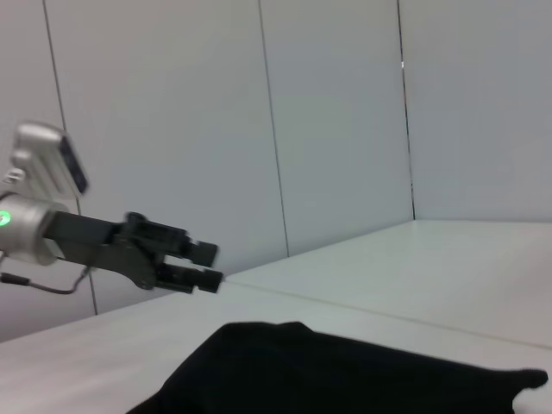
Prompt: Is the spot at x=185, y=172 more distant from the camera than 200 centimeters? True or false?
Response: false

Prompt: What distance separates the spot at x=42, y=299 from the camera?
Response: 78.9 centimeters

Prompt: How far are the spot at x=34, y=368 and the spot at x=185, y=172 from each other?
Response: 41.6 centimeters

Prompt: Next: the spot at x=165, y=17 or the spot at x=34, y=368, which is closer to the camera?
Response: the spot at x=34, y=368

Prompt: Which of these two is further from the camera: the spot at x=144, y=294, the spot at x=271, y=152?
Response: the spot at x=271, y=152

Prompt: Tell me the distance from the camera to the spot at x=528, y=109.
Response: 105.2 centimeters

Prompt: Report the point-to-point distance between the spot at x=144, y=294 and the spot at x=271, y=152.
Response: 36.4 centimeters

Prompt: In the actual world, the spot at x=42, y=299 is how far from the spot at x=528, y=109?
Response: 94.9 centimeters

